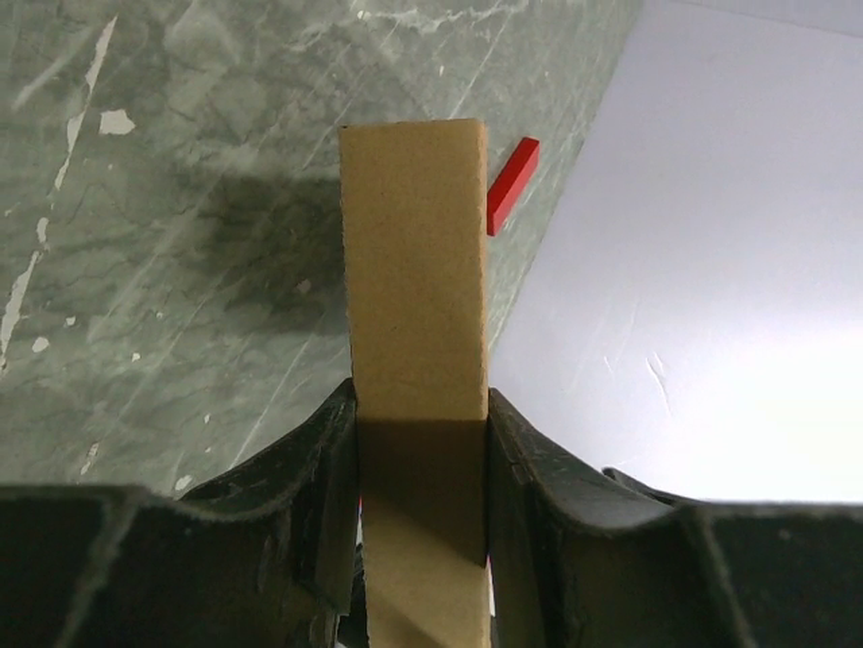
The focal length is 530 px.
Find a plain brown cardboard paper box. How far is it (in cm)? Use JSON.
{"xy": [411, 176], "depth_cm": 10.6}
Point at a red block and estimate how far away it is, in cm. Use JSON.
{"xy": [510, 182], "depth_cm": 41.0}
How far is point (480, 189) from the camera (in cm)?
10.7
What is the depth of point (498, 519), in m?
0.105
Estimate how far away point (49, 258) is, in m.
0.129
